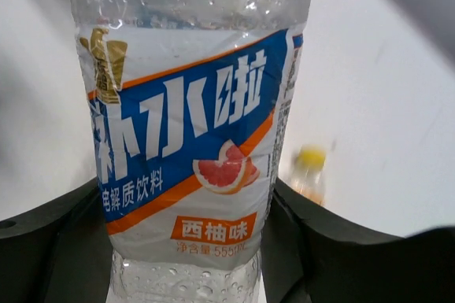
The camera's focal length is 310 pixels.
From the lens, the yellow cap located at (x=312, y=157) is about 38.3 cm away.
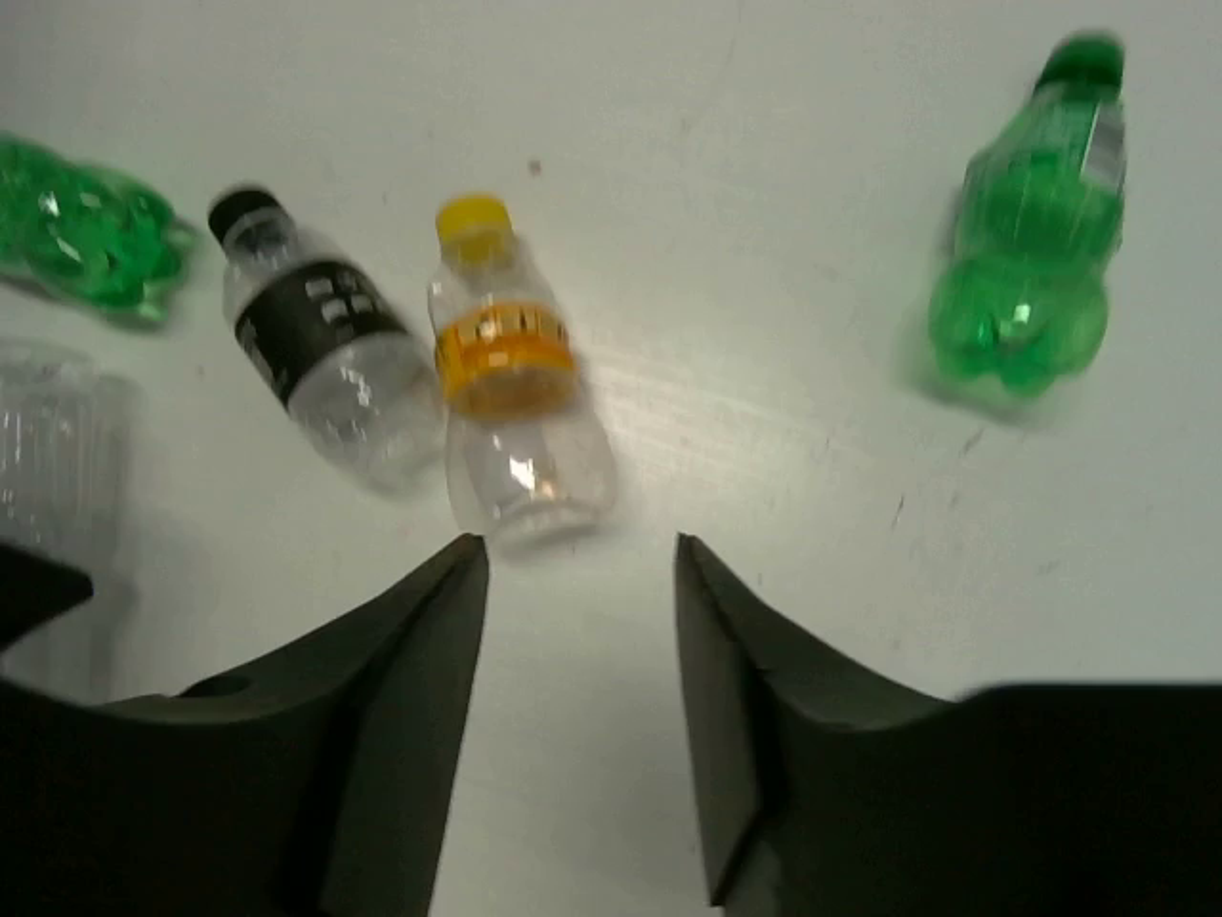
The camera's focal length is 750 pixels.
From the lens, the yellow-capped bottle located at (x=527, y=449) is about 32.2 cm away.
